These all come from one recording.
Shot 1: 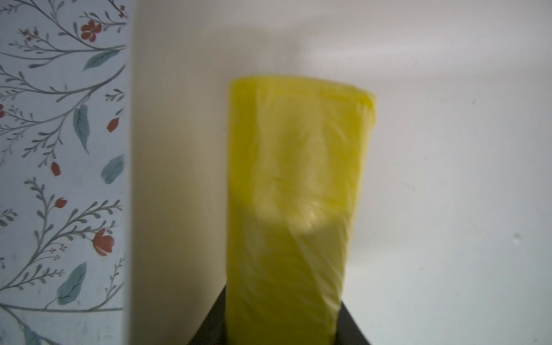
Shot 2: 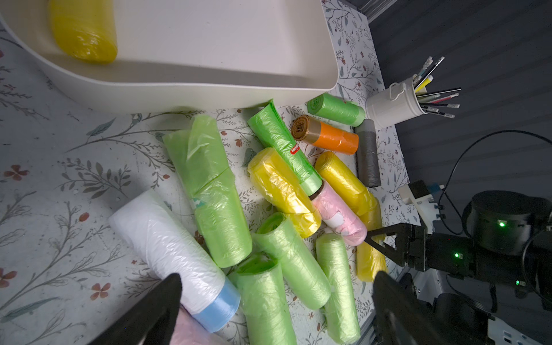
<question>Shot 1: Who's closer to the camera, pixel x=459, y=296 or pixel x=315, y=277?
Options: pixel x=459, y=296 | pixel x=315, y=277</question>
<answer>pixel x=315, y=277</answer>
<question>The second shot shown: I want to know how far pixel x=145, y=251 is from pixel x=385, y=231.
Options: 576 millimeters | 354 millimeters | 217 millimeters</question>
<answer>354 millimeters</answer>
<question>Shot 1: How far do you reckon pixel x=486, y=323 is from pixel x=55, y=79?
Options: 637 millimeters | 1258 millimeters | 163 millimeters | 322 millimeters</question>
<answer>322 millimeters</answer>
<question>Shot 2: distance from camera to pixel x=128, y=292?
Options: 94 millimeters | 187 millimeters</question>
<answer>187 millimeters</answer>
